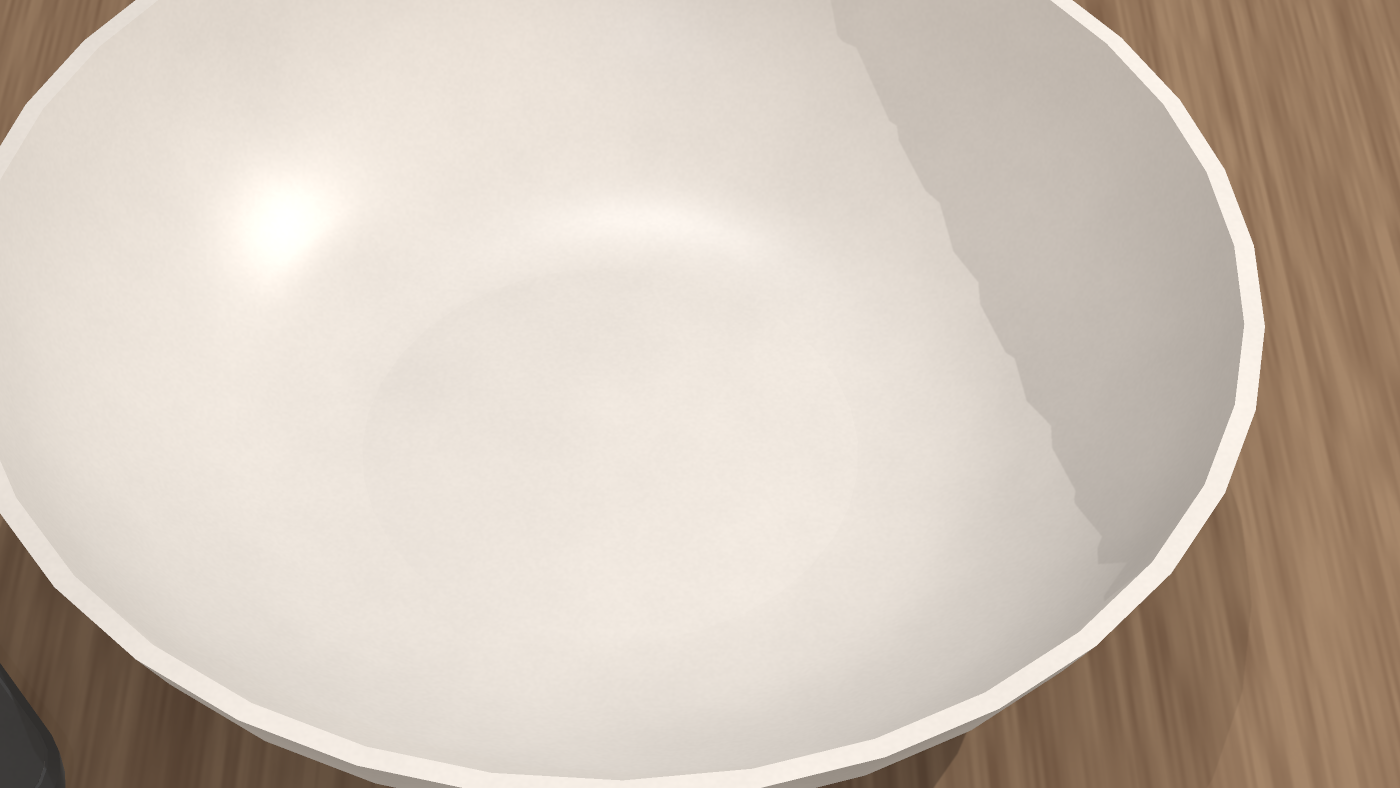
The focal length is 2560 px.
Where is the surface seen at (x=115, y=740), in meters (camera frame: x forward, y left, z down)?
(0.377, 0.086, 0.051)

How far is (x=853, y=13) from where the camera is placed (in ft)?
1.46

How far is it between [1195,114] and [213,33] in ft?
0.59

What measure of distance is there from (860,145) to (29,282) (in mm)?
143

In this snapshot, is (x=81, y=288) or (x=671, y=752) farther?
(x=81, y=288)

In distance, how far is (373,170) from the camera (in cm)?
44.0

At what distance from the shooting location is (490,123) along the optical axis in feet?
1.47

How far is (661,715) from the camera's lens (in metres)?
0.37

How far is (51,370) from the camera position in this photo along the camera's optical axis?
0.38 m

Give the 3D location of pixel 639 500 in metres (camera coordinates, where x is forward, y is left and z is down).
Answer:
(0.405, 0.010, 0.017)

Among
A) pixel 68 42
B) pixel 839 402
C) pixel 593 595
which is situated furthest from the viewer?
pixel 68 42

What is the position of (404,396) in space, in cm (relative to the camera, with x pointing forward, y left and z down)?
(41.9, 4.8, 0.0)

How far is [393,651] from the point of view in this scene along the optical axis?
0.38 meters

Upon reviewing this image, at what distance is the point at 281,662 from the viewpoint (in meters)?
0.37

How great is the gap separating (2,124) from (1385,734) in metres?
0.26

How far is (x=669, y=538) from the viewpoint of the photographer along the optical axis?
0.40 meters

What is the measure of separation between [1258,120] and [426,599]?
0.617 ft

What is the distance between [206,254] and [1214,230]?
16.2 centimetres

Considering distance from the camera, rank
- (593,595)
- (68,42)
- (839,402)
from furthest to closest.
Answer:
(68,42)
(839,402)
(593,595)

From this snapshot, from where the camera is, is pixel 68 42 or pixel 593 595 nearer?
pixel 593 595

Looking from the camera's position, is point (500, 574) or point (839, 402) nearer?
point (500, 574)

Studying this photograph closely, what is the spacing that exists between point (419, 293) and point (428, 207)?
0.057 ft

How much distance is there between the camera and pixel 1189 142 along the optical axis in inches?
15.76
